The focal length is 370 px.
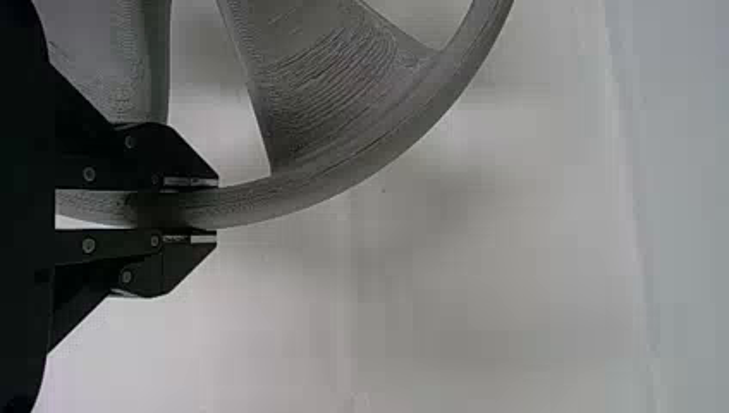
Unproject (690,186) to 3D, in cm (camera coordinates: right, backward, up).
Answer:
(33.5, -37.9, 2.4)

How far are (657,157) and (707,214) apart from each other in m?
0.08

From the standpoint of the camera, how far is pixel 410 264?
1.060 ft

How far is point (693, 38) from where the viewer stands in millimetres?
407

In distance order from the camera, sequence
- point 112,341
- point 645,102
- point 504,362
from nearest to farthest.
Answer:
point 112,341 → point 504,362 → point 645,102

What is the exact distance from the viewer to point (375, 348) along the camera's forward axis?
0.31 m

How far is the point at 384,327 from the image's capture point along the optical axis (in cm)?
31.4

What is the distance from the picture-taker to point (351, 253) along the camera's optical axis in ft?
1.04

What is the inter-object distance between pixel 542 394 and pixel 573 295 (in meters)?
0.09

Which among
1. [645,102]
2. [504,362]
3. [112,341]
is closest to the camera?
[112,341]

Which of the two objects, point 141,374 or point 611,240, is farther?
point 611,240

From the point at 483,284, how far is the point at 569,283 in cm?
8.6

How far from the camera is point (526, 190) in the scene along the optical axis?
347mm

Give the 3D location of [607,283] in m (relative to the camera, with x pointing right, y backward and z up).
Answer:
(0.230, -0.350, -0.070)

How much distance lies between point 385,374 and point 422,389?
34 mm

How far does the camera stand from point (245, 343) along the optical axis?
299mm

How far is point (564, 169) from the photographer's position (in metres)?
0.36

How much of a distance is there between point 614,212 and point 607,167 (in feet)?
0.15

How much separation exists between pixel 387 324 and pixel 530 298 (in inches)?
5.27

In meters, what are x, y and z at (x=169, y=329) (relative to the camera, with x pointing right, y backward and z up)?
(-0.157, -0.293, -0.095)

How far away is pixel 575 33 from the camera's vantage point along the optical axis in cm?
38.1

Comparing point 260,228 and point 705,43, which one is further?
point 705,43

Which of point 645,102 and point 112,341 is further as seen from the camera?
point 645,102
